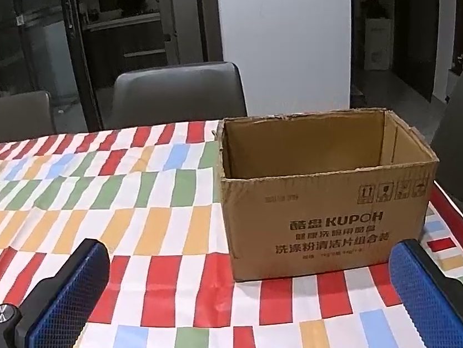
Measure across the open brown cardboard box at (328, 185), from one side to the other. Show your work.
True size: about 20.6 cm
Edges: (323, 112), (336, 271)
Apparent size = sqrt((336 - 323)^2 + (271 - 112)^2) = 160 px
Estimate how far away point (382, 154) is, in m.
0.474
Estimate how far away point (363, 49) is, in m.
3.487
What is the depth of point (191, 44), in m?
1.636
